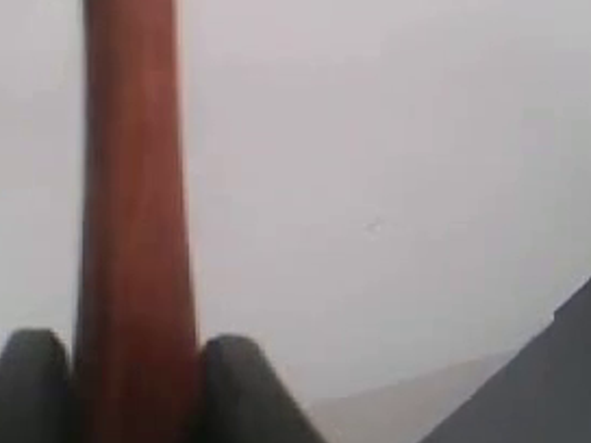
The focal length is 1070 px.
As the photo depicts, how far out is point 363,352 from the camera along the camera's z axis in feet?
1.844

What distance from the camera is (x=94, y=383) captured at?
104mm

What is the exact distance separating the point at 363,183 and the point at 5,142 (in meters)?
0.170

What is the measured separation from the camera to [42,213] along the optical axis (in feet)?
1.059

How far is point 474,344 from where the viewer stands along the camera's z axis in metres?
0.639

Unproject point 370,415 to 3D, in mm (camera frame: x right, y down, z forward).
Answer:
(42, 113, 643)

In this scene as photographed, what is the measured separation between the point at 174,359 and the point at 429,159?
33.7cm

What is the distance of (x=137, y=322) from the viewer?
0.104 metres

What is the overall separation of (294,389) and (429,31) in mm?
245

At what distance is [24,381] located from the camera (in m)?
0.112

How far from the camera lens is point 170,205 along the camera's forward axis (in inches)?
4.09

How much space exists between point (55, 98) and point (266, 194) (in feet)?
0.386

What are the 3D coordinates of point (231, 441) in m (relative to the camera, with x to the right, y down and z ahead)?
(-0.006, 0.022, 0.106)

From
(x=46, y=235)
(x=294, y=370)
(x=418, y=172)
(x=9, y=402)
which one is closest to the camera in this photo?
(x=9, y=402)

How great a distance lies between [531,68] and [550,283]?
0.763ft

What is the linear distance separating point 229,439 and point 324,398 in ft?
1.578

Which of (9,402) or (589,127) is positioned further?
(589,127)

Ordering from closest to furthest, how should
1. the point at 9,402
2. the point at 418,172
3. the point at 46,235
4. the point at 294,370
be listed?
1. the point at 9,402
2. the point at 46,235
3. the point at 418,172
4. the point at 294,370

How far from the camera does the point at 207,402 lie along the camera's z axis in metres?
0.110

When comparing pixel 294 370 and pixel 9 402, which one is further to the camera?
pixel 294 370

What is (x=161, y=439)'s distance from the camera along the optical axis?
0.106 m

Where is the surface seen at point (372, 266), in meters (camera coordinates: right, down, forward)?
(0.033, 0.019, 0.485)
